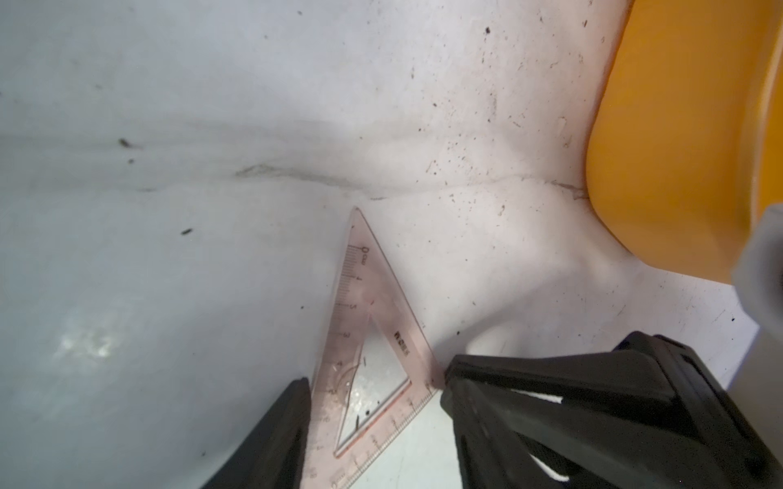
In gripper terms, how much left/right and up/down until the tool tip points at the storage box at (x=660, y=148)? Shift it 13.5cm right and 6.6cm up.
Determine the lateral and vertical displacement of the end effector required to align it with the pinkish set square at (x=381, y=313) in the gripper's own frame. 0.2cm left and 1.4cm up should do it.
Determine if the end effector, advanced 3.8cm along its pointing direction, would still be short of the pinkish set square at (x=381, y=313). Nope
